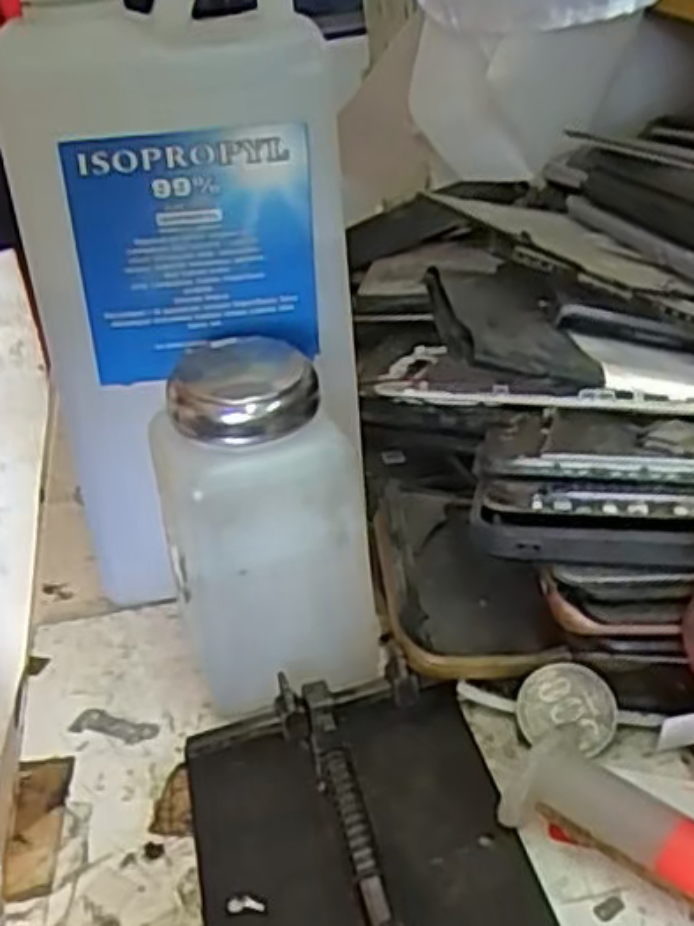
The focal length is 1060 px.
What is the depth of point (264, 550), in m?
0.284
